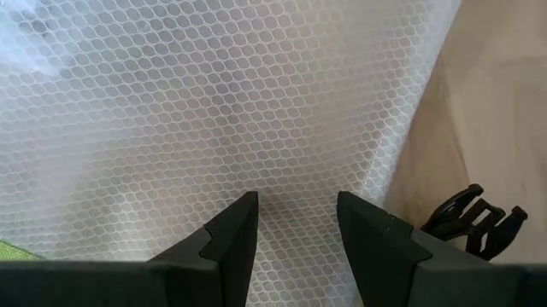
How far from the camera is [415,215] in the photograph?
0.107 m

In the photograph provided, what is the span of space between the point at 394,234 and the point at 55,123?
0.133 metres

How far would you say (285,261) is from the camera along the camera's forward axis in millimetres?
112

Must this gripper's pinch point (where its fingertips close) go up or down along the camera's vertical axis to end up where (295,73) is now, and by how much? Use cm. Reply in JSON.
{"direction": "up", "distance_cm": 5.3}

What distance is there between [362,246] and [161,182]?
8.2 cm

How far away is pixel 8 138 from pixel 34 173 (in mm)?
17

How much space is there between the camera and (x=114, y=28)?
113 millimetres

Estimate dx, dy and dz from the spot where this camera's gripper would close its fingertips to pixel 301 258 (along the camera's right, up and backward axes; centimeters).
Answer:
(0.0, -2.3, -0.3)

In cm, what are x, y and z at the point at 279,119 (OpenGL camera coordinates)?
(0.1, 1.5, -11.3)

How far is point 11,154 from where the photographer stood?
111mm

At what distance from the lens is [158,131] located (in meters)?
0.115

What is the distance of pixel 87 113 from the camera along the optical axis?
11.4 cm

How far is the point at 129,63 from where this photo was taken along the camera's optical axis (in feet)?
0.373

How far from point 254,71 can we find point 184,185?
0.056m

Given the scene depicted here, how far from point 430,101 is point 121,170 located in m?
0.131

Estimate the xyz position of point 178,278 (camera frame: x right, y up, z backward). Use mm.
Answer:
(-12, -16, -35)

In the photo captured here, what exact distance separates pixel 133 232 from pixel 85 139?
0.043 meters

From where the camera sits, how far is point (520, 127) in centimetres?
11.0

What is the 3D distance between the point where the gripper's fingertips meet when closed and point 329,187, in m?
0.014

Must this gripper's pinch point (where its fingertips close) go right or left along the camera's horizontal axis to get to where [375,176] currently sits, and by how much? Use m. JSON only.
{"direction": "right", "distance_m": 0.030}

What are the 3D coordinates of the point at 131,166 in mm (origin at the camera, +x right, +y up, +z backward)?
(-60, -5, -115)

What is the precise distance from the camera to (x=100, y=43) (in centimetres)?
11.3
